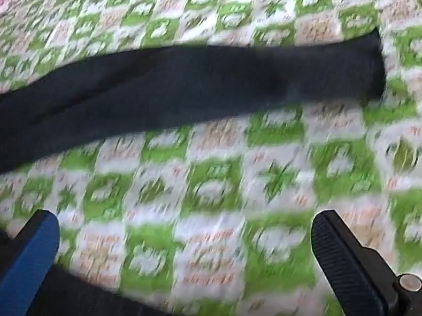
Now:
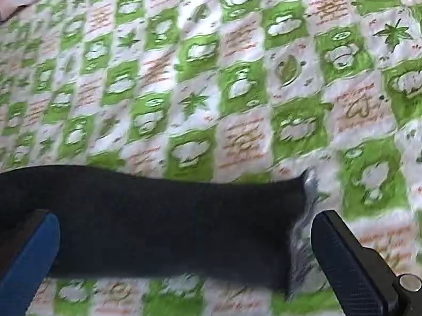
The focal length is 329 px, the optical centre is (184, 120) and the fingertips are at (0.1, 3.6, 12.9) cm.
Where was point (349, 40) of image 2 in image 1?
out of view
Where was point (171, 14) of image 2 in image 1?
out of view
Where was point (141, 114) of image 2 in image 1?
[227, 14]
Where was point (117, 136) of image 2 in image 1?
[206, 28]
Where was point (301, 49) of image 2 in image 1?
out of view
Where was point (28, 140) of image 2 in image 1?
[103, 38]
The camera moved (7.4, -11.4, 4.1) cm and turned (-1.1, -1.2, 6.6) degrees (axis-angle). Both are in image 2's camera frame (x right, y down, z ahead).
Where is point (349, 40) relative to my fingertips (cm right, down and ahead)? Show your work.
Same point in image 1: out of view, so can't triangulate
Depth by eye ≈ 21.0 cm
Right of the camera ≈ 11.8 cm
Down from the camera ≈ -5.7 cm
Offset = (right, down, depth) - fingertips = (11.8, -5.7, 21.0) - (0.1, 3.6, 12.9) = (11.7, -9.3, 8.1) cm
Between the fingers? no
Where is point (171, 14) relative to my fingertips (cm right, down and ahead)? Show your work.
Same point in image 1: out of view, so can't triangulate
Depth by eye ≈ 31.4 cm
Right of the camera ≈ -1.3 cm
Down from the camera ≈ -10.5 cm
Offset = (right, down, depth) - fingertips = (-1.3, -10.5, 31.4) - (0.1, 3.6, 12.9) = (-1.4, -14.1, 18.5) cm
Between the fingers? no
